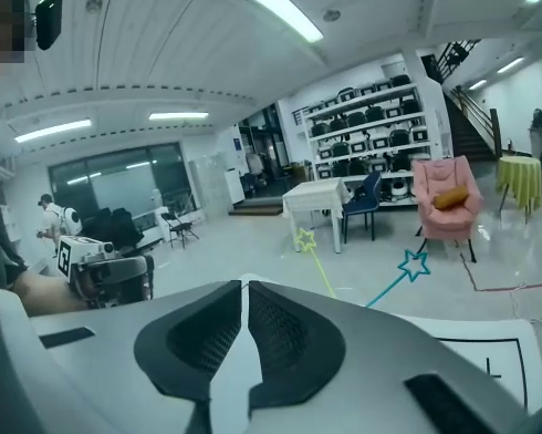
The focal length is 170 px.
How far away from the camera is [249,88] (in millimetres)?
2897

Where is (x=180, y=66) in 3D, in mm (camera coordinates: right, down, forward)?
(-1244, -2137, 1623)

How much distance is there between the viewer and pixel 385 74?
4.864 metres

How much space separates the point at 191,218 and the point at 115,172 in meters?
2.421

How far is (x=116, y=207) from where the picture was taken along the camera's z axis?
3.088m

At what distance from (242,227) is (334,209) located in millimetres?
2318

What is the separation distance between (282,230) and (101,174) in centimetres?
441.6

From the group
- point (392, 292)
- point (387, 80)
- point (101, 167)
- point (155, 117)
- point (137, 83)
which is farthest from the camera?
point (101, 167)

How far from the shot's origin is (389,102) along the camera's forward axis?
227.3 cm

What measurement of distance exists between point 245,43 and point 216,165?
136.74 inches

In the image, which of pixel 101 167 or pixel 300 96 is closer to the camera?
pixel 101 167

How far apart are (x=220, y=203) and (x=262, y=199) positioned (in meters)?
1.263

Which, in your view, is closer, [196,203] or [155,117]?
[155,117]

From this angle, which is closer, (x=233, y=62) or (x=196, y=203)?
(x=233, y=62)

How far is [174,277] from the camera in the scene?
7.186 ft

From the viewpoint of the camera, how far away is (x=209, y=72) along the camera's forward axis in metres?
2.000

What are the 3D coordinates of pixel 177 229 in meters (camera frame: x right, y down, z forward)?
(-2.027, 0.314, 3.326)

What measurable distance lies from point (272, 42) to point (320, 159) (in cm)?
206.1

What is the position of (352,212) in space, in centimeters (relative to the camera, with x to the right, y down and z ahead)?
(96.7, -4.6, 192.4)

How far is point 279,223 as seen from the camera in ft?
11.156

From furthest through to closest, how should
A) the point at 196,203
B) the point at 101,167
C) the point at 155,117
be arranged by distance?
1. the point at 196,203
2. the point at 101,167
3. the point at 155,117

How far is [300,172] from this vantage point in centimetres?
725.5

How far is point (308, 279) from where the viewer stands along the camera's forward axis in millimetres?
1694
